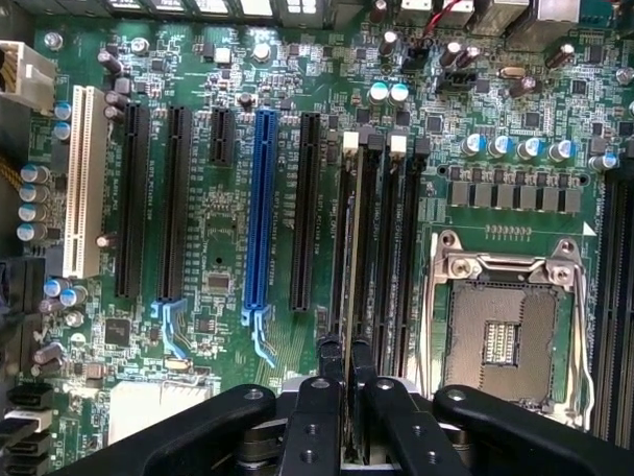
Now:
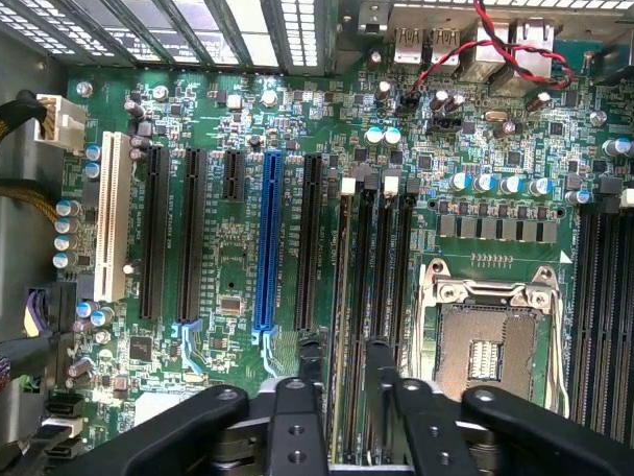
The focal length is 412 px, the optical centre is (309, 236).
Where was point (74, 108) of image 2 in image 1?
[41, 59]
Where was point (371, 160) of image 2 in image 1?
[375, 121]
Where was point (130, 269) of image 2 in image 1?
[105, 242]
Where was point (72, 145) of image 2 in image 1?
[39, 102]
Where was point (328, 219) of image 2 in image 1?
[328, 187]
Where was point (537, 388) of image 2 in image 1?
[558, 374]
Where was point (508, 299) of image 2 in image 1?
[526, 275]
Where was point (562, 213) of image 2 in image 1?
[585, 180]
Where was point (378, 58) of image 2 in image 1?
[383, 6]
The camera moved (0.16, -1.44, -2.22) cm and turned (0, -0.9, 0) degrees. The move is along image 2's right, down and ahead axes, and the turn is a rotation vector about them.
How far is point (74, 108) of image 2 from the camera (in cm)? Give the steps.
In image 1: (41, 59)
Lens distortion: small
With the camera's turn undone = (41, 59) rotated by (0, 0.9, 0) degrees = (50, 61)
Parallax in y = 61 - 108 = -47 px
Pixels from centre = 61 - 236 = -175 px
Depth = (focal length * move down - pixels from centre * move ahead) / parallax = (412 * (-1.44) - (-175) * (-2.22)) / (-47) = (-593.28 - 388.5) / (-47) = -981.78 / (-47) = 20.9 cm
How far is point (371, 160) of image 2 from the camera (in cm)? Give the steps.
In image 1: (375, 121)
Lens distortion: small
With the camera's turn undone = (375, 121) rotated by (0, 0.9, 0) degrees = (382, 121)
Parallax in y = 121 - 160 = -39 px
Pixels from centre = 121 - 236 = -115 px
Depth = (focal length * move down - pixels from centre * move ahead) / parallax = (412 * (-1.44) - (-115) * (-2.22)) / (-39) = (-593.28 - 255.3) / (-39) = -848.58 / (-39) = 21.8 cm
